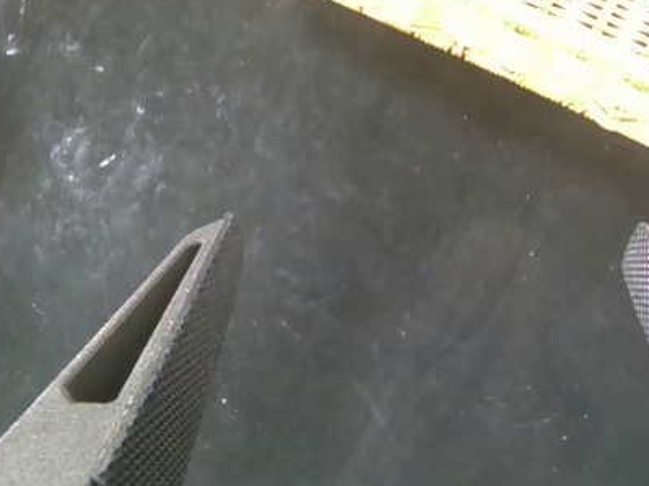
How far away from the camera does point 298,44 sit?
308 mm

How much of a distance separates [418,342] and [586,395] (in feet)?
0.285

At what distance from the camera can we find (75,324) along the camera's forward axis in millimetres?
331

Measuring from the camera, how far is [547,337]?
0.821 ft

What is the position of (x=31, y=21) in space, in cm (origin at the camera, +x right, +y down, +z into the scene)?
(-18.2, -13.9, 36.3)

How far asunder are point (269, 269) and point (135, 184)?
3.86 inches

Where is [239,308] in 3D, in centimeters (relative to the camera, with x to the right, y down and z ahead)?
(-4.6, 3.7, 30.2)

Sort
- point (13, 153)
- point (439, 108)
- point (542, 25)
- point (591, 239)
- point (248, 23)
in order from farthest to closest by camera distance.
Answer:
point (13, 153), point (248, 23), point (439, 108), point (591, 239), point (542, 25)

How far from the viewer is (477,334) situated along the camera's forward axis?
26.1cm

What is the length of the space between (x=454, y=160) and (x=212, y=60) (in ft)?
0.508

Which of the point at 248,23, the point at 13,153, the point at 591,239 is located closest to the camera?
the point at 591,239

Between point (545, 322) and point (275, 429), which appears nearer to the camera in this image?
point (545, 322)

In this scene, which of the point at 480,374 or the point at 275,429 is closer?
the point at 480,374

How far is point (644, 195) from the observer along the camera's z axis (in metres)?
0.244

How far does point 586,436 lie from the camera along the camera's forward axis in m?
0.240

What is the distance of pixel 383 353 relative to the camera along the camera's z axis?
10.82 inches

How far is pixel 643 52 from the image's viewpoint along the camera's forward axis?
245mm

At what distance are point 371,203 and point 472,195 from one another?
0.176 ft

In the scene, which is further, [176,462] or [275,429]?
[275,429]

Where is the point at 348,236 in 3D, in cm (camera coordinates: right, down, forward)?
(1.4, -0.3, 28.7)

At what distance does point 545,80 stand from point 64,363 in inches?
12.18

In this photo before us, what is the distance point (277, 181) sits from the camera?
303 millimetres

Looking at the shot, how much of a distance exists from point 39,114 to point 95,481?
336 millimetres
